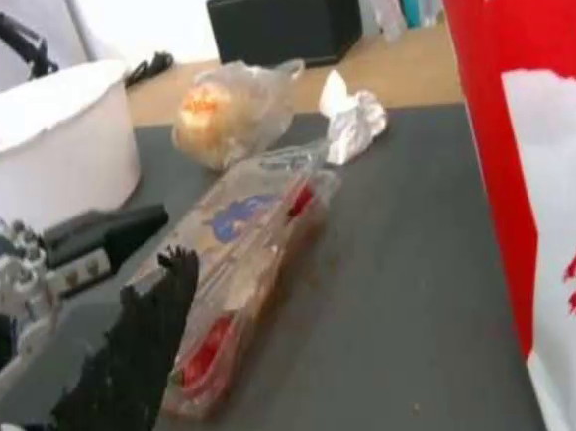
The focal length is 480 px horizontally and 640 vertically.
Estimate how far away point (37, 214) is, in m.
0.44
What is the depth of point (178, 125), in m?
0.50
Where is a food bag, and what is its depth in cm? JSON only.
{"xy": [237, 111], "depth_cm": 48.3}
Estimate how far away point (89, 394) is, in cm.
7.6
